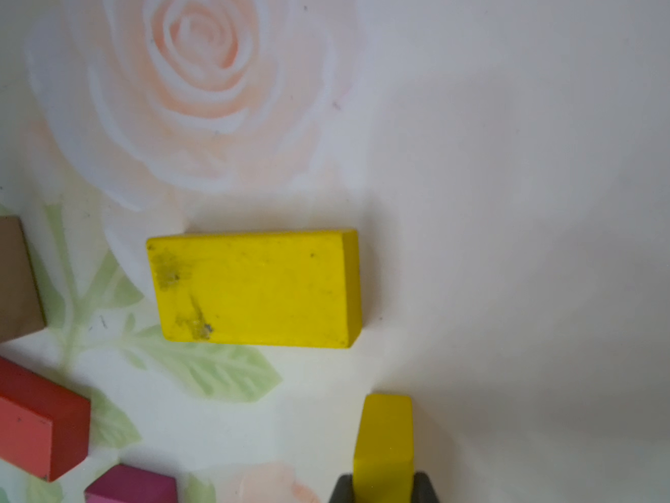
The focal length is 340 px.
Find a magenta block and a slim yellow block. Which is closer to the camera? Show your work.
Magenta block: pixel (131, 500), depth ≈ 13.4 cm
Slim yellow block: pixel (259, 288), depth ≈ 10.0 cm
Comparison: 10.0 < 13.4
Answer: slim yellow block
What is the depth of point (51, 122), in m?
0.119
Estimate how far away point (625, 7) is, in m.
0.082
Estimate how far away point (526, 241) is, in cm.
9.8
